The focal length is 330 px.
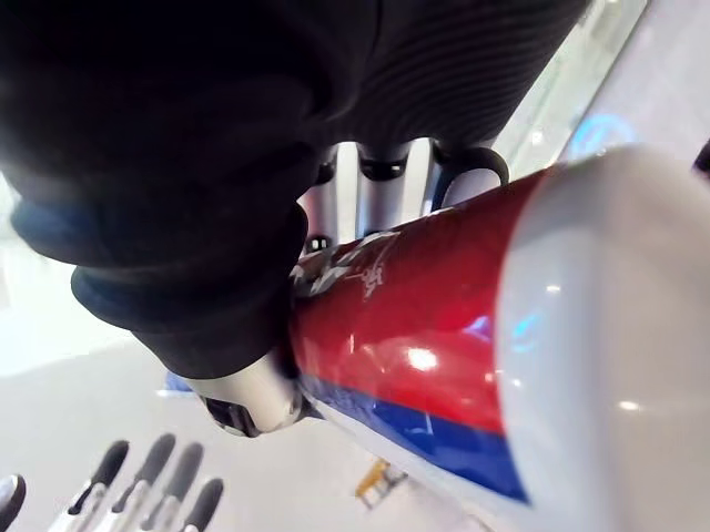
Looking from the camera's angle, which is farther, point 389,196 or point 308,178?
point 389,196

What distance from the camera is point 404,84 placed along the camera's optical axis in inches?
2.66

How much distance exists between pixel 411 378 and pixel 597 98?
480mm

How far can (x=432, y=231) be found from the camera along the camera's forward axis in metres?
0.064

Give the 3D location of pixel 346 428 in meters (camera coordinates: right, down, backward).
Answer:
(0.000, 0.038, -0.085)

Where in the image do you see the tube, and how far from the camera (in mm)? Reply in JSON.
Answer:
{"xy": [444, 345], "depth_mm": 55}

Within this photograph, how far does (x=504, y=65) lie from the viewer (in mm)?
67

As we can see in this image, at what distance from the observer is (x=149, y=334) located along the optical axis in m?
0.072

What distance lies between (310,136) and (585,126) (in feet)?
1.543

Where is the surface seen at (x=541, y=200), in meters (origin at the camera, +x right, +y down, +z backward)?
(0.030, -0.012, -0.052)

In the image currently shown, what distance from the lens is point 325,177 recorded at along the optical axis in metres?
0.109

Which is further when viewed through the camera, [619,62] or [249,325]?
[619,62]

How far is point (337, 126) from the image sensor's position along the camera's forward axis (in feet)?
0.240

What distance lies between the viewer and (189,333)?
74 millimetres

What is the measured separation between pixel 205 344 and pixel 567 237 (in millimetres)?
74

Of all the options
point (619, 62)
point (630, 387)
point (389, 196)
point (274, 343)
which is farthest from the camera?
point (619, 62)

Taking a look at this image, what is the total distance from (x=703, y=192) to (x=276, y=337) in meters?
0.087

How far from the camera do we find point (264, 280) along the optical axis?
0.233 ft
